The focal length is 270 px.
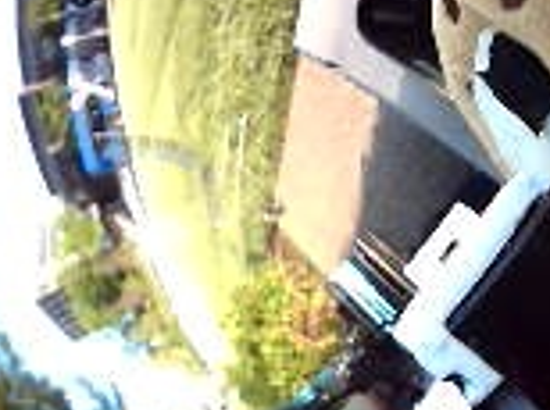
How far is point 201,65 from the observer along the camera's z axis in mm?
2458

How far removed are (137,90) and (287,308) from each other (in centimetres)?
433.3

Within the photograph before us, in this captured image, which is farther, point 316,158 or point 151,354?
point 151,354

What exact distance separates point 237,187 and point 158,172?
199.3cm

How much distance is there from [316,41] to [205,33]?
212.4cm

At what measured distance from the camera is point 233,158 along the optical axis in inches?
97.72

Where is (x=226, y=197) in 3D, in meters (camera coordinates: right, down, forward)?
(-0.524, -0.074, 2.982)

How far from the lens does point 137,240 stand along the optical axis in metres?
5.809

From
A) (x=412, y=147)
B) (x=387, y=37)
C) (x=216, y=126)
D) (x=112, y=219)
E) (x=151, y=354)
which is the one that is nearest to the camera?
(x=387, y=37)

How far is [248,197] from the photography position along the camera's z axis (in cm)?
253.6

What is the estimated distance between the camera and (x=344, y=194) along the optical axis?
146.8 centimetres

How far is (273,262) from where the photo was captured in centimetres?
251.7

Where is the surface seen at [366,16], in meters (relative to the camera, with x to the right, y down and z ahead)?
(0.111, -0.260, 0.305)

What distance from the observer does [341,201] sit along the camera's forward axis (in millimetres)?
1516

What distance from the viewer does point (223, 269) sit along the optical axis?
415.0 centimetres

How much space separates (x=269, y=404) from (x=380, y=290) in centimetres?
198.3

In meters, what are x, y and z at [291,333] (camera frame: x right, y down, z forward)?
(0.086, 0.967, 1.955)

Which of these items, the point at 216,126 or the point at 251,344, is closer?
the point at 251,344

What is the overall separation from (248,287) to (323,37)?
1.995 m

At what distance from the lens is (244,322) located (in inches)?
79.62

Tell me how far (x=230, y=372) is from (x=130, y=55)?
471.4cm

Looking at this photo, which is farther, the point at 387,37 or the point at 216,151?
the point at 216,151

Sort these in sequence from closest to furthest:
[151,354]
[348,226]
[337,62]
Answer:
[337,62]
[348,226]
[151,354]
